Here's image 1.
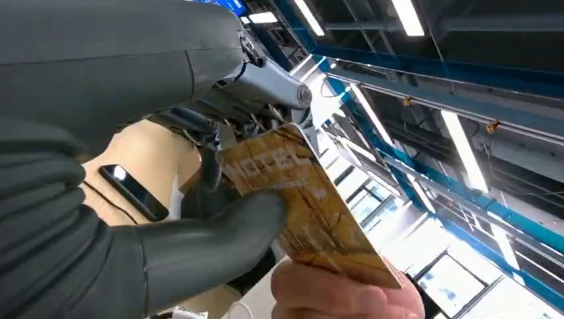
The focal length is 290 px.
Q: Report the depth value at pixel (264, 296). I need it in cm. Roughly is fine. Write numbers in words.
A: Forty centimetres
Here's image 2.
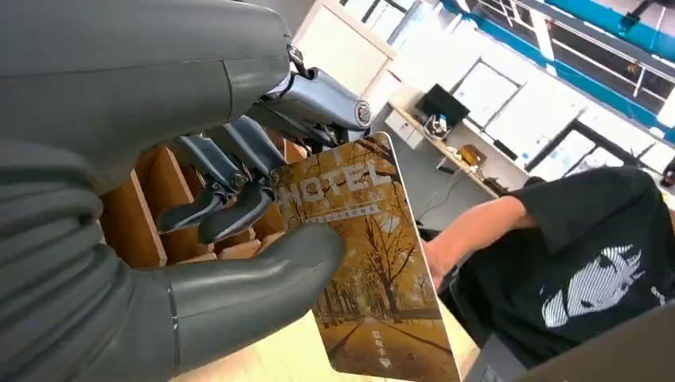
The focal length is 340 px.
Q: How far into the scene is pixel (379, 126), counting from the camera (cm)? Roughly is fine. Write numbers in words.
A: Two hundred fifty centimetres
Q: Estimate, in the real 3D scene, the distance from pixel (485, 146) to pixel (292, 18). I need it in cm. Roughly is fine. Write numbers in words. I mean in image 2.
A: One hundred eighty-two centimetres
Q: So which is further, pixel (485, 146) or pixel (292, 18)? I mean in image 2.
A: Pixel (485, 146)
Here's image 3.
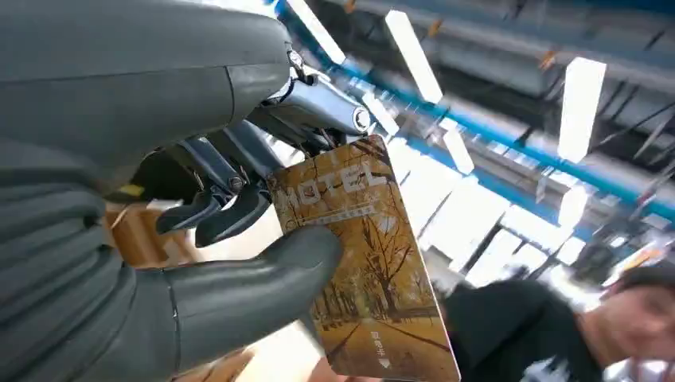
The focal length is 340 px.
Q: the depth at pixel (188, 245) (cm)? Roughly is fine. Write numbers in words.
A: Thirty-one centimetres
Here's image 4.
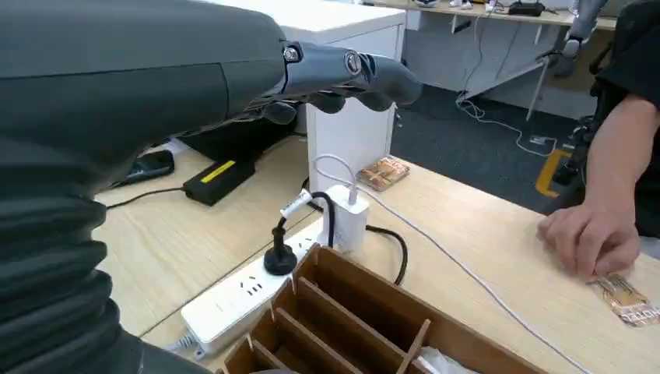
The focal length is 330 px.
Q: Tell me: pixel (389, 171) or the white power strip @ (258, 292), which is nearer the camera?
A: The white power strip @ (258, 292)
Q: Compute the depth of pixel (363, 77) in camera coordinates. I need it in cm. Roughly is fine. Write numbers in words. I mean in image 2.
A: Sixty centimetres
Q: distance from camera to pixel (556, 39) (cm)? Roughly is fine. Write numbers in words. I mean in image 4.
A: One hundred sixty-eight centimetres
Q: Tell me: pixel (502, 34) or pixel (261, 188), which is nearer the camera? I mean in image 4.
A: Pixel (261, 188)
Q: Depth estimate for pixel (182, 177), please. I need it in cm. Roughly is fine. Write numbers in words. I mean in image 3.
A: Sixty-nine centimetres
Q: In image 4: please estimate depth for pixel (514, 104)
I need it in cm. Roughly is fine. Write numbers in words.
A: Two hundred eight centimetres
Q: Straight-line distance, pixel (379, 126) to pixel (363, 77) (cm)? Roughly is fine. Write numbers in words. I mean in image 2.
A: One hundred ninety-three centimetres
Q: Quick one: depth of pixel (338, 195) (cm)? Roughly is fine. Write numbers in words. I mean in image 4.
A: Thirty-seven centimetres
